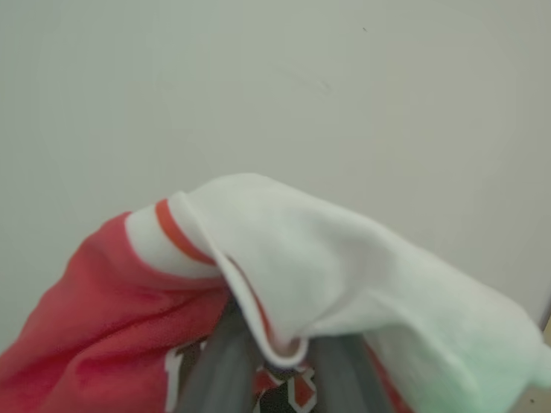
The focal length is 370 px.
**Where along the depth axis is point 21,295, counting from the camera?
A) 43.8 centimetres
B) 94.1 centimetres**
A

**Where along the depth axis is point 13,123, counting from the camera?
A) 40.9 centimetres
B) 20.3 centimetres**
A

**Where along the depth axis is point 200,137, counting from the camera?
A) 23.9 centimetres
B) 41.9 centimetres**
B

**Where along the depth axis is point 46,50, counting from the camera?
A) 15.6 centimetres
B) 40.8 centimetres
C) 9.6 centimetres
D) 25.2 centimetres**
B

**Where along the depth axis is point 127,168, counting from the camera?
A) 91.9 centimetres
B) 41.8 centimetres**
B

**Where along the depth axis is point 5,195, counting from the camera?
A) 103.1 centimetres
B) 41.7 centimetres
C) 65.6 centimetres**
B

